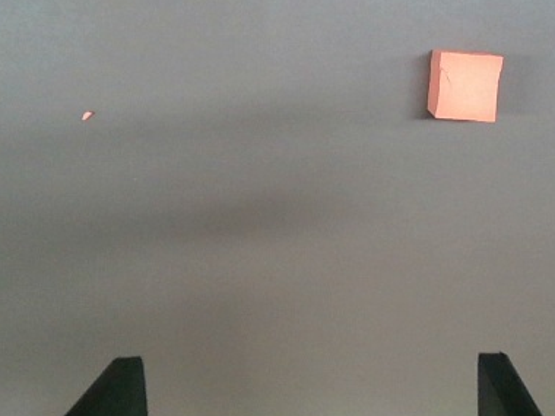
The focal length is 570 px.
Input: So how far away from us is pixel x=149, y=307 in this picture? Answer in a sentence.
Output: Seen from the camera, pixel x=149, y=307 lies at a depth of 0.694 m.
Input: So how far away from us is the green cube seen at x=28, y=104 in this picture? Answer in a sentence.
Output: This image doesn't seem to have a green cube in it.
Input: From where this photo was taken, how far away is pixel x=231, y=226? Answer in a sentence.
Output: From the viewpoint of this photo, pixel x=231, y=226 is 0.647 m away.
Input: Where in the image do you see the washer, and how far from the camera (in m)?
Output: I'd need a view that shows the washer, and this one doesn't.
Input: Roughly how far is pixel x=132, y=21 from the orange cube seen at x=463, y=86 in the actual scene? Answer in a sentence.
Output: The segment joining pixel x=132, y=21 and the orange cube seen at x=463, y=86 has a length of 0.342 m.
